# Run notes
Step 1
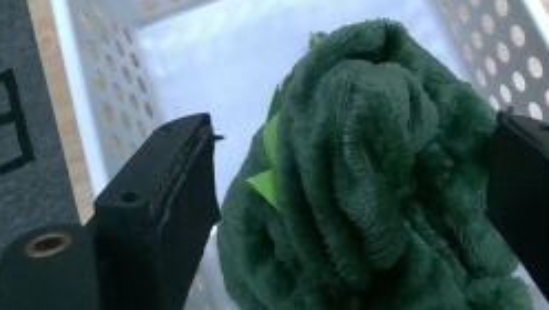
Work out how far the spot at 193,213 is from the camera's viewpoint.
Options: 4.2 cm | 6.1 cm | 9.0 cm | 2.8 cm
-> 9.0 cm
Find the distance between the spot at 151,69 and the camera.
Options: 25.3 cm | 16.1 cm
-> 25.3 cm
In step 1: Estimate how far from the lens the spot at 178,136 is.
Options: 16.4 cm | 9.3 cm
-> 9.3 cm
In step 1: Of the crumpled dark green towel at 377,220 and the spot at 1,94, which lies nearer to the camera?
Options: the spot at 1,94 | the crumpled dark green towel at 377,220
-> the crumpled dark green towel at 377,220
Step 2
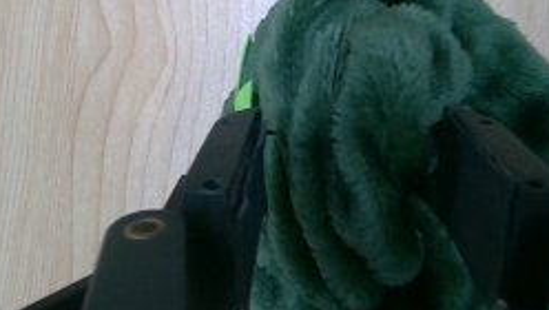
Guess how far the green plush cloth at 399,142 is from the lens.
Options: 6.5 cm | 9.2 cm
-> 9.2 cm
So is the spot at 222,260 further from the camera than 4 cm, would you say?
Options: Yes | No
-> Yes
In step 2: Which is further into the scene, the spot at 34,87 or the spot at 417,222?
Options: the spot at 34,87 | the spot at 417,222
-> the spot at 34,87
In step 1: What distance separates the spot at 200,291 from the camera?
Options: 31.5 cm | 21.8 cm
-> 21.8 cm
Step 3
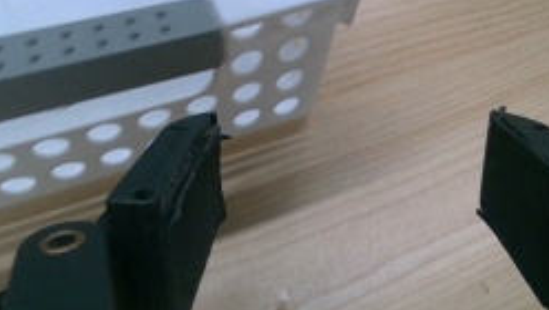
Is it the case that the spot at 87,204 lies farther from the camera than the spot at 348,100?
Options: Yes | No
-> No
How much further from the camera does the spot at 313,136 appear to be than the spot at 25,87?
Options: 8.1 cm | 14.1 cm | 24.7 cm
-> 8.1 cm
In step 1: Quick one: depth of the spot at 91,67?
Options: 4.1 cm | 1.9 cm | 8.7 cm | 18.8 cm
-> 18.8 cm
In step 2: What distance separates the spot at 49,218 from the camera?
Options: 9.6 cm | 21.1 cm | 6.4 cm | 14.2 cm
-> 21.1 cm
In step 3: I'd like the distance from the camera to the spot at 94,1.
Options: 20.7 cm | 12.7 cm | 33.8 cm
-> 20.7 cm
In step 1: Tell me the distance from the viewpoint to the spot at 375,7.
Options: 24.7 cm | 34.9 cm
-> 24.7 cm
